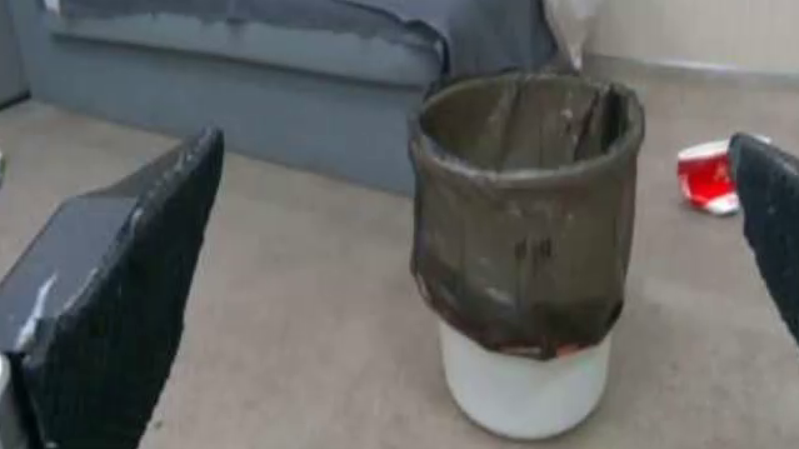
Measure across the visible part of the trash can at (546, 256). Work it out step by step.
Physical size ≈ 21.8 cm
Edges: (414, 242), (628, 266)
Size in the image = sqrt((628 - 414)^2 + (266 - 242)^2) = 215 px
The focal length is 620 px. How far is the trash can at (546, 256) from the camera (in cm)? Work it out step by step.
Distance = focal length * physical size / size in the image = 620 * 21.8 / 215 = 62.9 cm
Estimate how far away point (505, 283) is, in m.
0.58
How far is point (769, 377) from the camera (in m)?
0.70
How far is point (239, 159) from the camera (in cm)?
131.1
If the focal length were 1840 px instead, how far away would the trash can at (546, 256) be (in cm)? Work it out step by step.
Distance = focal length * physical size / size in the image = 1840 * 21.8 / 215 = 186.6 cm
